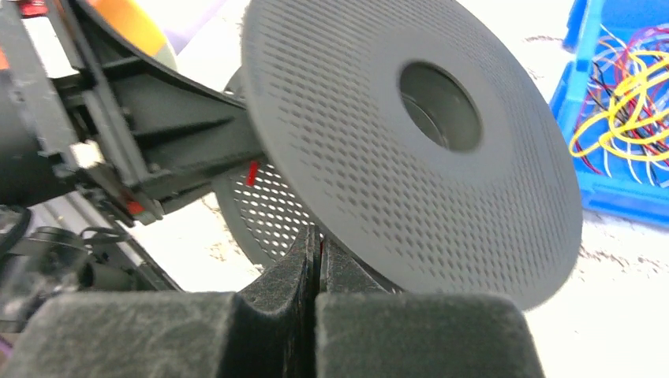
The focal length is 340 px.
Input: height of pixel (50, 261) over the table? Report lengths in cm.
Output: 12.0
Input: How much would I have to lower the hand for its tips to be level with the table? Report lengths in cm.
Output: 19.7
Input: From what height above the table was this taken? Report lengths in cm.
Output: 33.4
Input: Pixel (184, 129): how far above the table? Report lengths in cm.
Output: 22.6
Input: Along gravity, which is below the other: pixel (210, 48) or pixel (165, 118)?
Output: pixel (210, 48)
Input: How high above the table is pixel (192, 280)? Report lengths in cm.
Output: 0.0
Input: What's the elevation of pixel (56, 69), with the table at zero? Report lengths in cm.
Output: 26.7
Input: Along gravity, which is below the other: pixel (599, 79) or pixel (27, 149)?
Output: pixel (599, 79)
